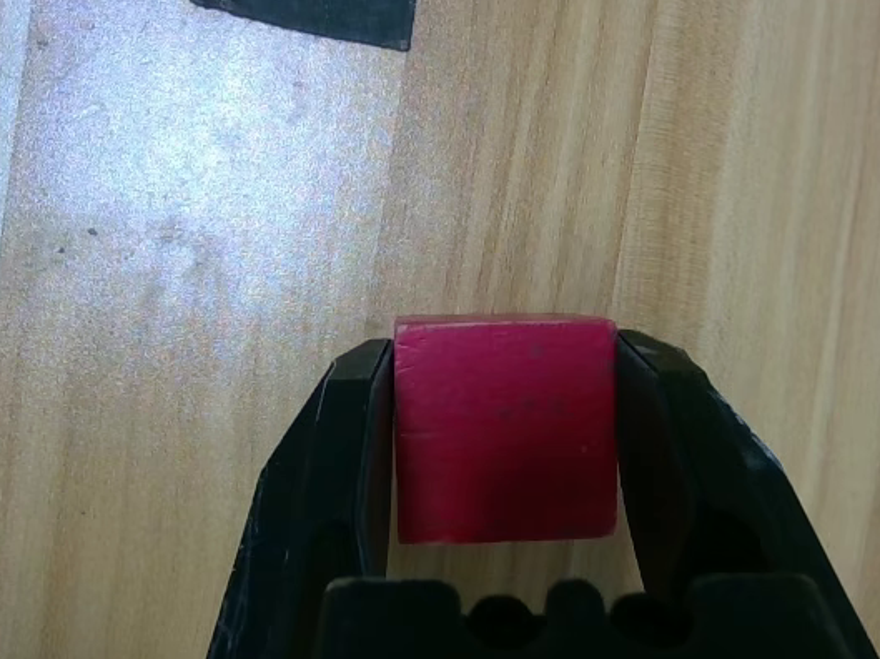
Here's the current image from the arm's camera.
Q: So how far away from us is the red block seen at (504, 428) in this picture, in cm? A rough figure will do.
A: That's 11 cm.
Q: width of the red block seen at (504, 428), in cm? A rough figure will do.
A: 4 cm, roughly.
